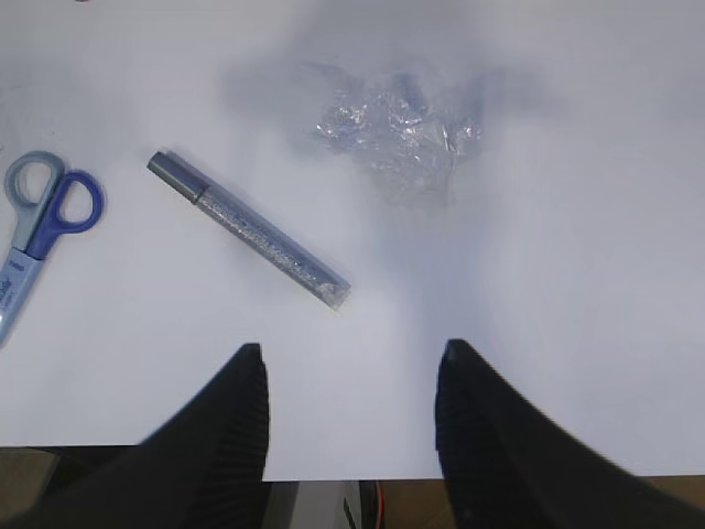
Looking at the image, is the silver pen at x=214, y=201 situated on the gripper's left or right? Answer: Left.
how far till the fingertips are even with the blue scissors Answer: Around 188 mm.
Along the gripper's pointing direction, how far is the fingertip plane from the silver pen? Answer: Around 181 mm.
In which direction and by how much should the end effector translate sideways to align with the blue scissors? Answer: 169 mm to the left.
